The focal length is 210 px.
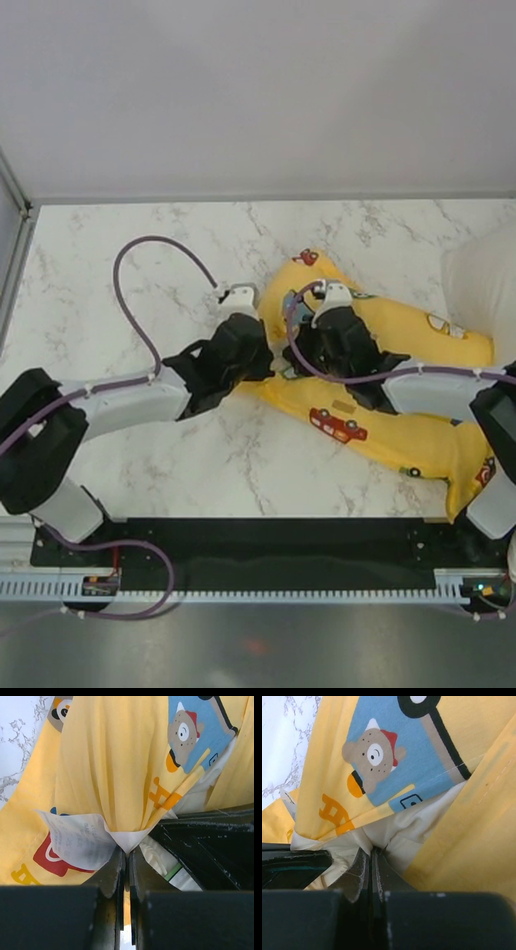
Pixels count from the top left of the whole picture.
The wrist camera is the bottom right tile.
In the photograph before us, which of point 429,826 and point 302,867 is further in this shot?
point 302,867

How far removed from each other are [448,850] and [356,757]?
6.8 centimetres

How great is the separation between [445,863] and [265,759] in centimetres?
28.5

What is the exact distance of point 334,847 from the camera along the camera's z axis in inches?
5.24

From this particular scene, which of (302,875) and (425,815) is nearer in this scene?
(425,815)

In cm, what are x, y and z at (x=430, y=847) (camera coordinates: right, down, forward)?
(2.2, 1.3, 11.2)

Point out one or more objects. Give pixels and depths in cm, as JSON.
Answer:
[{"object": "pillow", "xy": [410, 828], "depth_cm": 11.3}, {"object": "pillowcase", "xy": [503, 802], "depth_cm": 9.2}]

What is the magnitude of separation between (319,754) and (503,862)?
0.107m

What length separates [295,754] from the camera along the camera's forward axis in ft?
0.847

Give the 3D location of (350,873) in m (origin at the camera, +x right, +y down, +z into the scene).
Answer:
(-0.018, 0.023, 0.094)

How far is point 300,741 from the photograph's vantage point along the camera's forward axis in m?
0.256

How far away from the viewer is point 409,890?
7.4 cm

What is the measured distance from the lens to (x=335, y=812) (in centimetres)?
11.8

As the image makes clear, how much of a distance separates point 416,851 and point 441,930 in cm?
8.8

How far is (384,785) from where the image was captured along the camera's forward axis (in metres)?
0.105

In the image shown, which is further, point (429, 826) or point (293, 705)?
point (293, 705)

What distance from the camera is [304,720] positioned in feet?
0.844

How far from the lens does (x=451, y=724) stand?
0.297 feet
